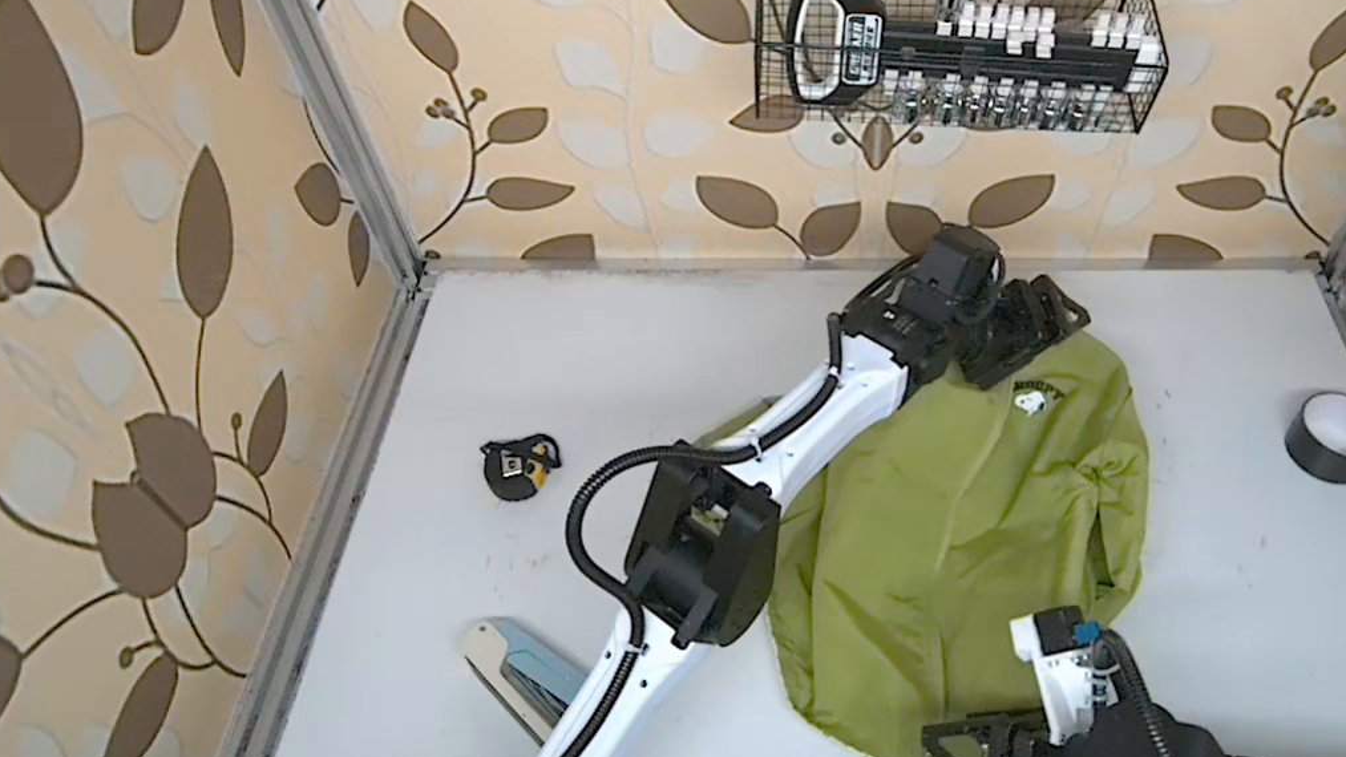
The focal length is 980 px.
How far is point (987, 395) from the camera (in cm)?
97.7
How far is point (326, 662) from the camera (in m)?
0.93
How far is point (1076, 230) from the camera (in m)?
1.23
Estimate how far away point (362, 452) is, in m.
1.10
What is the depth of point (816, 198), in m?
1.19
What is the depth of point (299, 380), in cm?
102.6
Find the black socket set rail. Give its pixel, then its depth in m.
(961, 63), 0.860 m
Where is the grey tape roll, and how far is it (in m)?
(1332, 437), 1.059 m
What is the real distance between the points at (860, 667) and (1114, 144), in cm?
65.8
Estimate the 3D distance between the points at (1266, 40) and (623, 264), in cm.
77.8
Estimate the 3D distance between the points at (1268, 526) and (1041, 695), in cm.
42.9
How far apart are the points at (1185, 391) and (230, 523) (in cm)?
99.4
